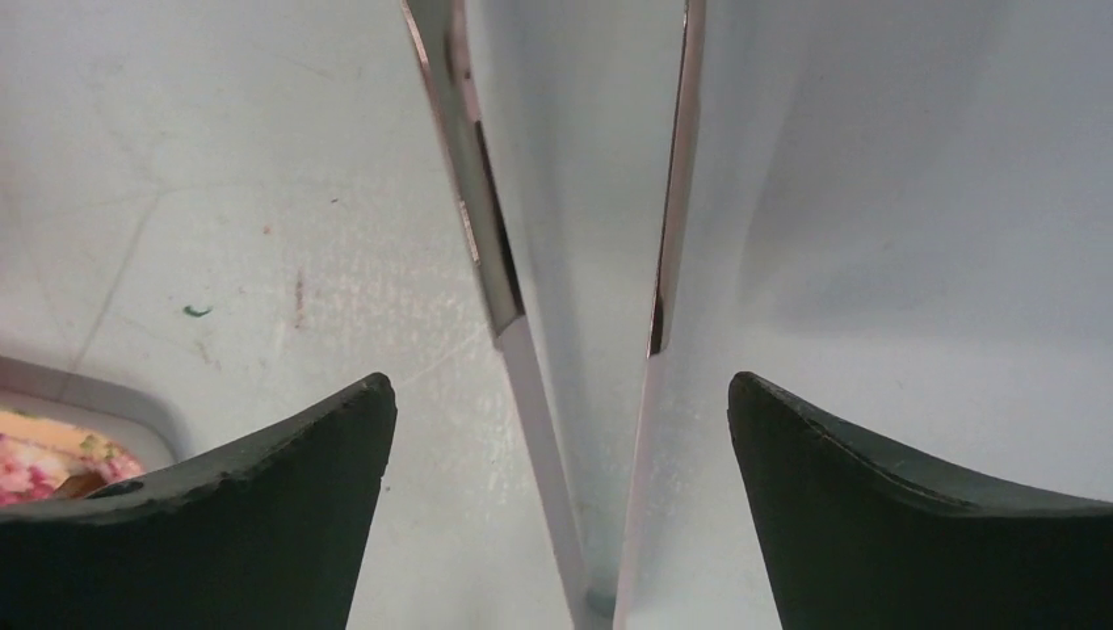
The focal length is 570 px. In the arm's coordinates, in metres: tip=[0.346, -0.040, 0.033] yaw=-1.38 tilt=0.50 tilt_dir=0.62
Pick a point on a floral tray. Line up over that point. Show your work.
Floral tray: at (53, 453)
Spot straight below the gripper: (581, 331)
Gap right in the picture ≈ -0.249 m
Gap up in the picture ≈ -0.084 m
Picture right, in the arm's axes = (cos(yaw), sin(yaw)) = (cos(-1.38), sin(-1.38)) = (0.190, -0.982)
Picture up, in the arm's axes = (-sin(yaw), cos(yaw)) = (0.982, 0.190)
Move = gap right × picture right + gap up × picture up = -0.249 × (0.190, -0.982) + (-0.084) × (0.982, 0.190) = (-0.130, 0.229) m
New position = tip + move = (0.346, -0.040) + (-0.130, 0.229) = (0.216, 0.189) m
Distance to move = √((-0.130)² + 0.229²) = 0.263 m
Lined up before the move (within 0.02 m)? 0.263 ≥ 0.02, so no
